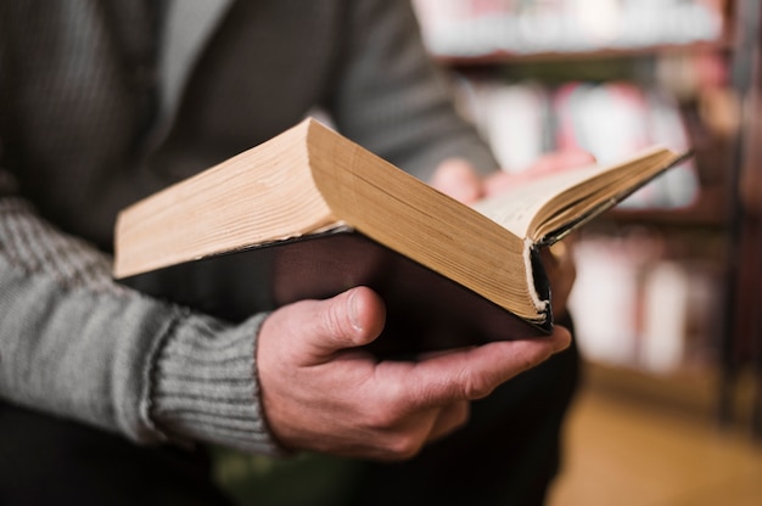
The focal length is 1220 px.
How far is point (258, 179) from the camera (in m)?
0.519
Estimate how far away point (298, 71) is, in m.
0.921
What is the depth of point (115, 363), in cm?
64.3
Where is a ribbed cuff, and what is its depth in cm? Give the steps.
Pixel: (211, 386)
Edges: (186, 314), (234, 448)
Apparent span = √((234 - 186)² + (448 - 314)²) = 142 px
True span ≈ 7.4 cm
Distance = focal length · true span / apparent span = 1220 · 7.4 / 142 = 63.6 cm
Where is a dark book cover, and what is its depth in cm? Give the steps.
Pixel: (334, 274)
Edges: (129, 277), (549, 318)
Apparent span = √((549 - 129)² + (318 - 277)²) = 422 px
True span ≈ 19.3 cm
Distance = focal length · true span / apparent span = 1220 · 19.3 / 422 = 55.8 cm
